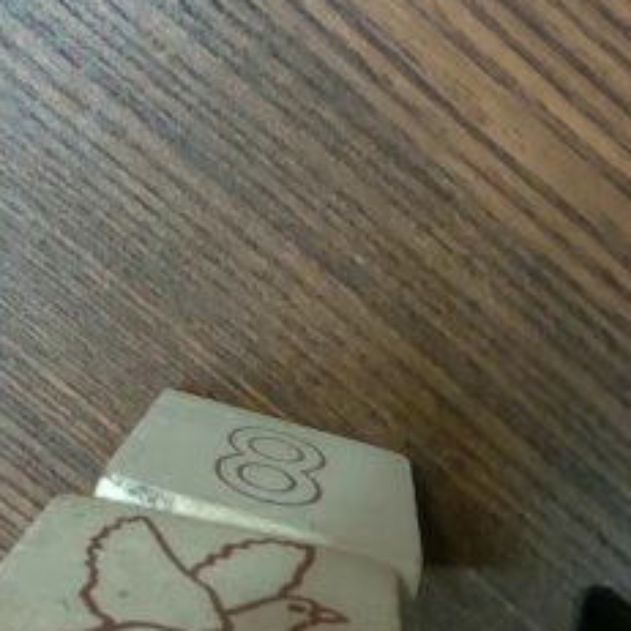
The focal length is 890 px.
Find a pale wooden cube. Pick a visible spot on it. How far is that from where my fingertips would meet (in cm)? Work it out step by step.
Where the fingertips would meet: at (271, 629), depth: about 9.5 cm
Pale wooden cube: at (222, 465), depth: about 8.9 cm
Ahead = object depth - fingertip depth = 8.9 - 9.5 = -0.6 cm
Right of the fingertips: about -0.5 cm
Down from the fingertips: about -1.9 cm
Distance = sqrt(ahead^2 + right^2 + down^2) = sqrt((-0.6)^2 + (-0.5)^2 + (-1.9)^2) = 2.1 cm
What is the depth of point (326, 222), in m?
0.10
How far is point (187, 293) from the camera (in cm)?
10.7
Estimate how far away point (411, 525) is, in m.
0.09
